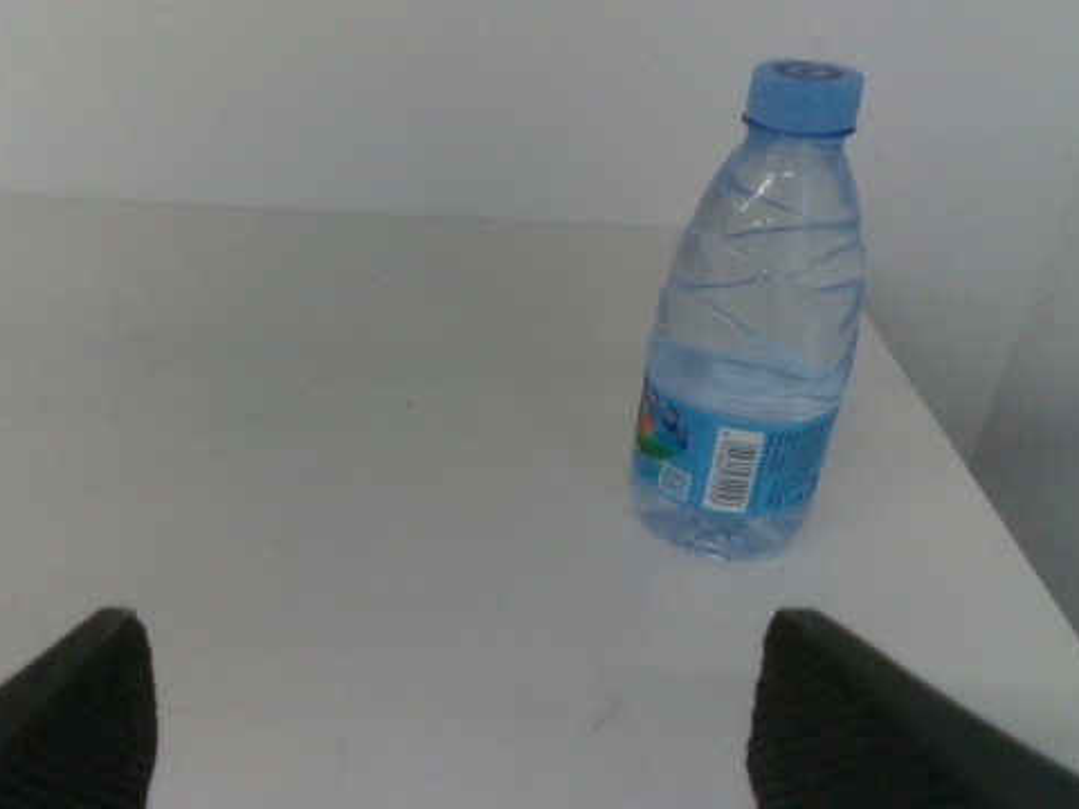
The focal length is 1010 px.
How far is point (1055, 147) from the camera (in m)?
0.58
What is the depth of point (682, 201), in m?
0.62
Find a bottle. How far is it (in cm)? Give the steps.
Position in the image: (754, 315)
Endpoints: (703, 551), (819, 61)
Apparent span = sqrt((819 - 703)**2 + (551 - 61)**2) = 504 px
Physical span ~ 16.4 cm
Depth = focal length * physical span / apparent span = 1010 * 16.4 / 504 = 32.9 cm
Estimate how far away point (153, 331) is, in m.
0.50
